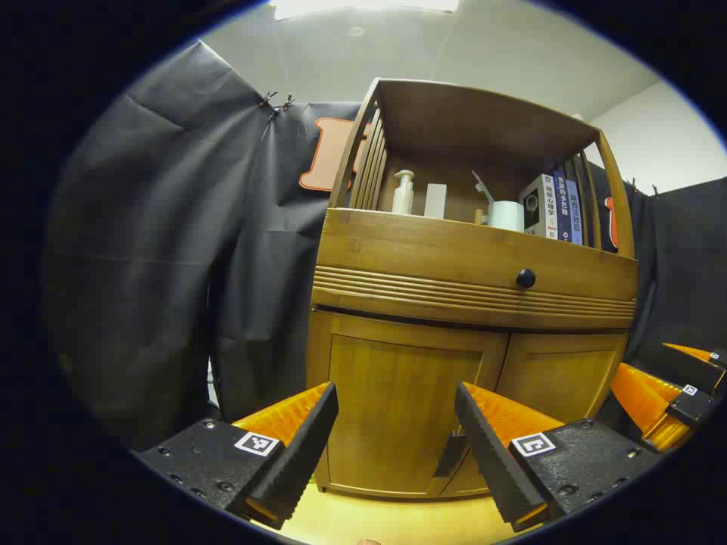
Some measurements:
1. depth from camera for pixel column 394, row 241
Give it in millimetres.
Approx. 293 millimetres.
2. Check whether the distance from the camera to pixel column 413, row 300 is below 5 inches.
Nope.
